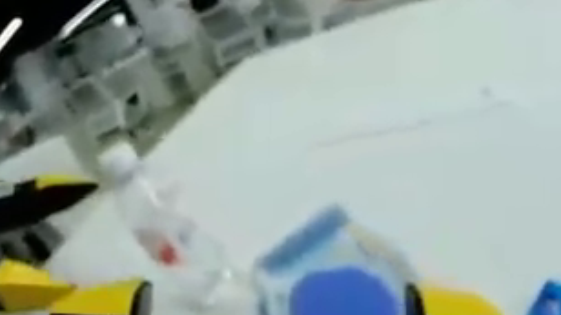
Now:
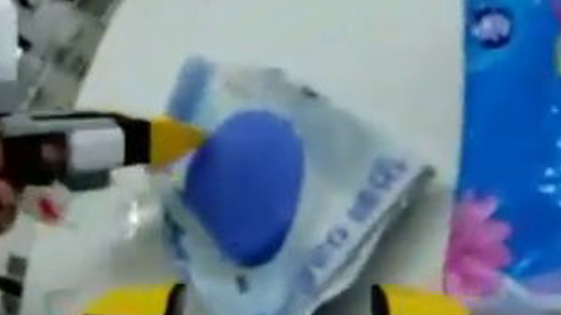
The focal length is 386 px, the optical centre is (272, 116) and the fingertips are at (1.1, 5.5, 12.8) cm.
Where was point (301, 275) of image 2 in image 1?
out of view
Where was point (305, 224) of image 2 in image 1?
out of view
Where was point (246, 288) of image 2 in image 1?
out of view
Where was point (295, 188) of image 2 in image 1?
out of view
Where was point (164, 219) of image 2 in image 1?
[259, 312]
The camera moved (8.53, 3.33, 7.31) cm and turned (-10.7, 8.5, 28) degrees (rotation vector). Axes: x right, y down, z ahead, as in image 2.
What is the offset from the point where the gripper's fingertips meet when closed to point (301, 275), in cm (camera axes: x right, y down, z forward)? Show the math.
Match in image 1: out of view, so can't triangulate
Depth ≈ 14.0 cm
Right of the camera ≈ 1.1 cm
Down from the camera ≈ 6.2 cm
Offset = (right, down, depth) - fingertips = (1.1, 6.2, 14.0) - (1.1, 5.5, 12.8) = (0.0, 0.7, 1.2) cm
Between the fingers? maybe
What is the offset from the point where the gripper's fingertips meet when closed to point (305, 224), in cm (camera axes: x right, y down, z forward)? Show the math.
Match in image 1: out of view, so can't triangulate
Depth ≈ 16.4 cm
Right of the camera = (x - centre x) · depth / focal length = (305 - 272) · 16.4 / 386 = 1.4 cm
Down from the camera = (y - centre y) · depth / focal length = (224 - 116) · 16.4 / 386 = 4.6 cm
Offset = (right, down, depth) - fingertips = (1.4, 4.6, 16.4) - (1.1, 5.5, 12.8) = (0.3, -0.9, 3.6) cm
Between the fingers? no
